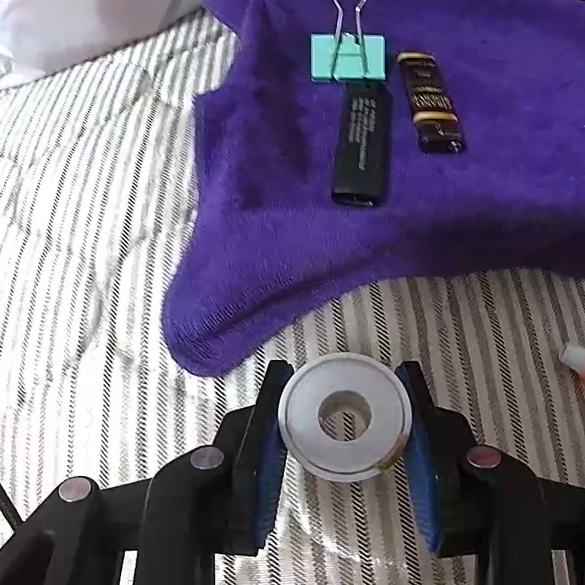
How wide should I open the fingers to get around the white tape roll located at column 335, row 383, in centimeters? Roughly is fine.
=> The white tape roll located at column 335, row 383 has a width of 3 cm.
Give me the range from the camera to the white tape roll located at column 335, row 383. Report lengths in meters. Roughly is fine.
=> The white tape roll located at column 335, row 383 appears at a camera distance of 0.10 m.
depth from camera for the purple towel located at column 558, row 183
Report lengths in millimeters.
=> The depth of the purple towel located at column 558, row 183 is 206 mm.
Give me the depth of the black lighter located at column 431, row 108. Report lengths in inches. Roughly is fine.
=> The z-distance from the camera to the black lighter located at column 431, row 108 is 8 in.
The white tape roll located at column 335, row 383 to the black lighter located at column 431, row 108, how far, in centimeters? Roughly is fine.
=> The direct distance between the white tape roll located at column 335, row 383 and the black lighter located at column 431, row 108 works out to 16 cm.
